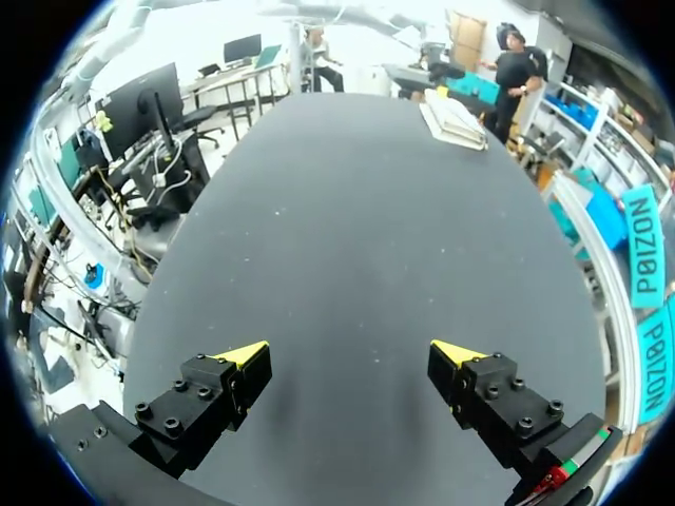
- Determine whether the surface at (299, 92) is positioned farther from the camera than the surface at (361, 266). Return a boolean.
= True
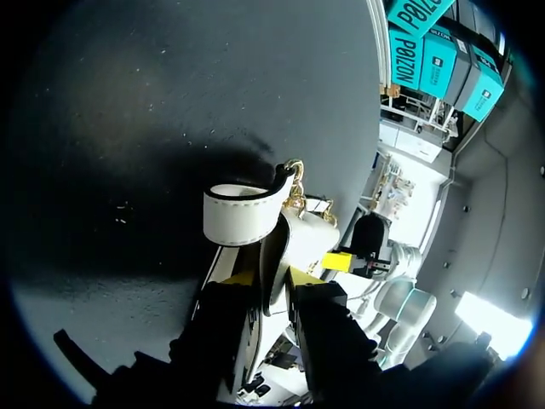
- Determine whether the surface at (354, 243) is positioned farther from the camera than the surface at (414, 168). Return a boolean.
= False
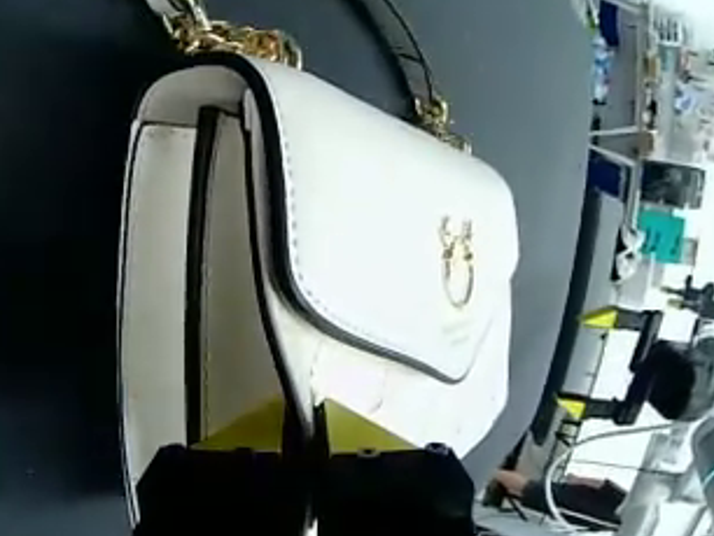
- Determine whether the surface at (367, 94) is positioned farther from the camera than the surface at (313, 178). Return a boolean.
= True
